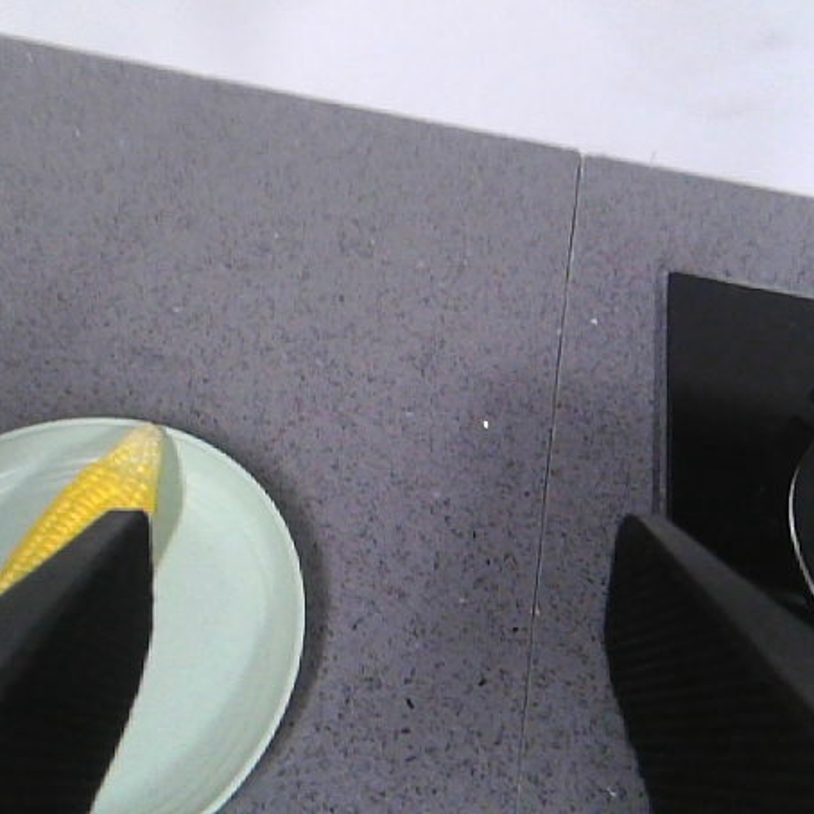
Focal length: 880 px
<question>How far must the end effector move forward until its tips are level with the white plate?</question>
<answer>7.6 inches</answer>
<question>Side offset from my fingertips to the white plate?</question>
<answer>left by 2.5 inches</answer>
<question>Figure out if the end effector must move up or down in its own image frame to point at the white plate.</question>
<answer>down</answer>
